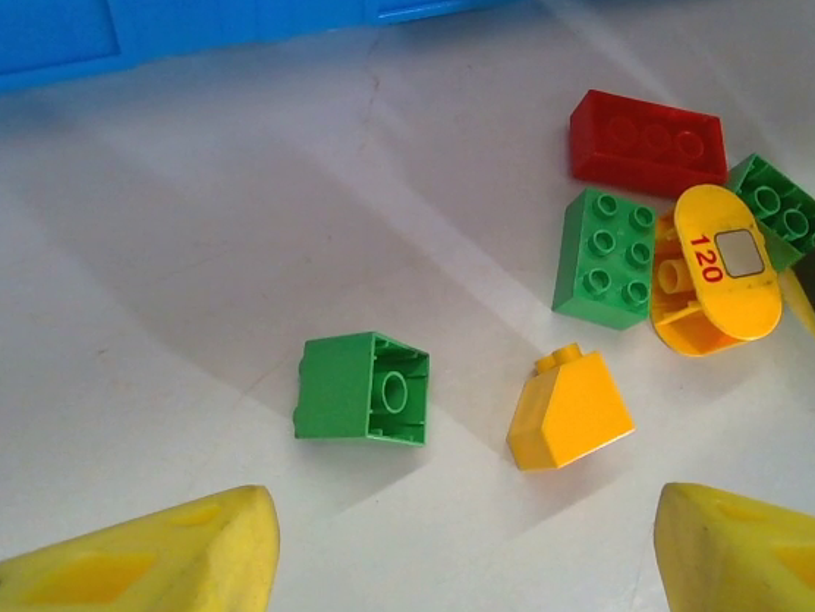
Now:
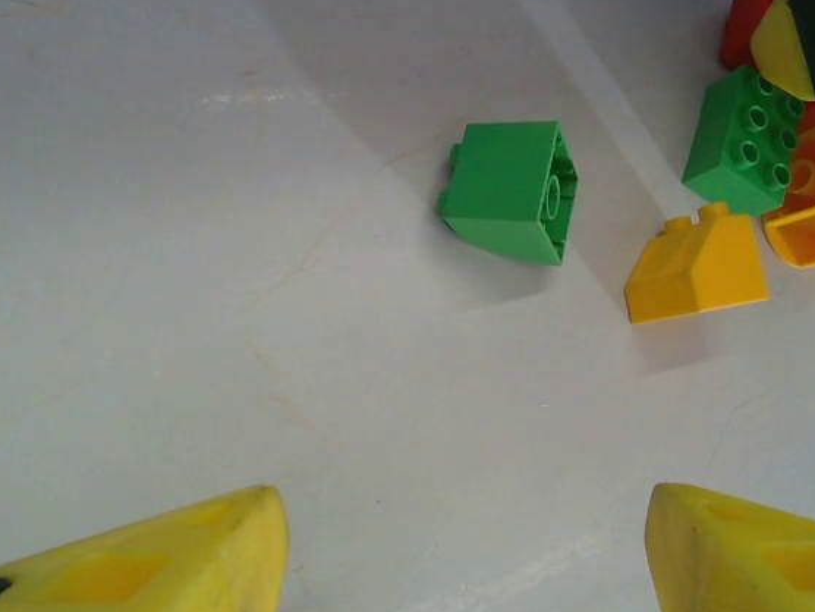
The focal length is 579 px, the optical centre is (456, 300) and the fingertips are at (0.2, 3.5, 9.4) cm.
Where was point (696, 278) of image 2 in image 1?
[548, 434]
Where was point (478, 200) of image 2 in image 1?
[320, 418]
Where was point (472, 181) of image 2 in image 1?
[314, 398]
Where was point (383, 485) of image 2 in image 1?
out of view
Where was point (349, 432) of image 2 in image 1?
out of view
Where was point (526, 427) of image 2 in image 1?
[425, 608]
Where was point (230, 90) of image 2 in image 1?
[89, 373]
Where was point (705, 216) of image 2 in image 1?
[559, 360]
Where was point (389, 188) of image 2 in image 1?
[250, 415]
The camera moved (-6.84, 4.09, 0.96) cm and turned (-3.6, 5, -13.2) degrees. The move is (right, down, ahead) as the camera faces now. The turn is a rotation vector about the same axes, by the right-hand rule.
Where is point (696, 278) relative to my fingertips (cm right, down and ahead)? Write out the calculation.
Match in image 1: (548, 434)
Lens distortion: small
Without the rotation = (548, 434) rotated by (3.6, -5, 13.2) degrees = (468, 407)
Parallax in x = 468 − 696 = -228 px
Pixels from centre = 468 − 456 = 12 px
Depth = (focal length × move right − pixels from centre × move ahead) / parallax = (579 × (-6.84) − 12 × 0.96) / (-228) = (-3960.36 − 11.52) / (-228) = -3971.88 / (-228) = 17.4 cm
Right of the camera = (x − centre x) × depth / focal length = (696 − 456) × 17.4 / 579 = 7.2 cm
Down from the camera = (y − centre y) × depth / focal length = (278 − 300) × 17.4 / 579 = -0.7 cm
From the fingertips = (right, down, depth) − fingertips = (7.2, -0.7, 17.4) − (0.2, 3.5, 9.4) = (7.0, -4.2, 8.0) cm
Between the fingers? no
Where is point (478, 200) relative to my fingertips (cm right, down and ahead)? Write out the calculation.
Match in image 1: (320, 418)
Lens distortion: small
Without the rotation = (320, 418) rotated by (3.6, -5, 13.2) degrees = (248, 343)
Parallax in x = 248 − 478 = -230 px
Pixels from centre = 248 − 456 = -208 px
Depth = (focal length × move right − pixels from centre × move ahead) / parallax = (579 × (-6.84) − (-208) × 0.96) / (-230) = (-3960.36 − (-199.68)) / (-230) = -3760.68 / (-230) = 16.4 cm
Right of the camera = (x − centre x) × depth / focal length = (478 − 456) × 16.4 / 579 = 0.6 cm
Down from the camera = (y − centre y) × depth / focal length = (200 − 300) × 16.4 / 579 = -2.8 cm
From the fingertips = (right, down, depth) − fingertips = (0.6, -2.8, 16.4) − (0.2, 3.5, 9.4) = (0.4, -6.3, 7.0) cm
Between the fingers? no
